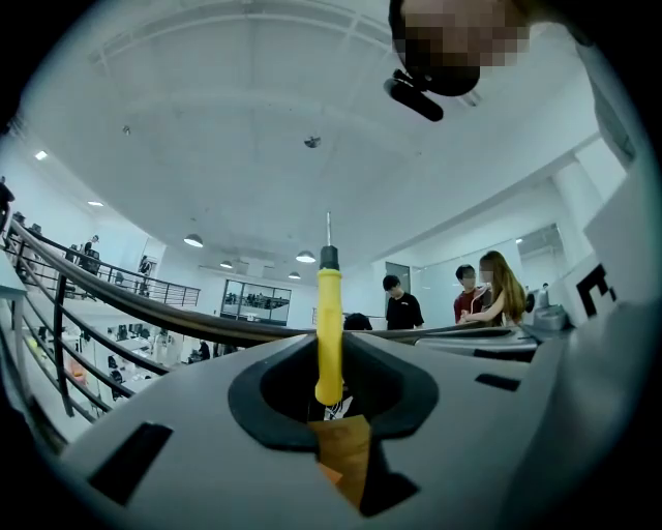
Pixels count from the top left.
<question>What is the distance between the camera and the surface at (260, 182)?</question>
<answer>Somewhere near 2.899 meters.</answer>
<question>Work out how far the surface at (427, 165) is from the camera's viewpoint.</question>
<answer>2.001 meters from the camera.</answer>
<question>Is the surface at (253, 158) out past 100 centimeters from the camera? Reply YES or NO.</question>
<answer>YES</answer>
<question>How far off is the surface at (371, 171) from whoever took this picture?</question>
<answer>Close to 2.553 meters.</answer>
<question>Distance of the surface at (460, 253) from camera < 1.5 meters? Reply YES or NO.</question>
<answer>NO</answer>
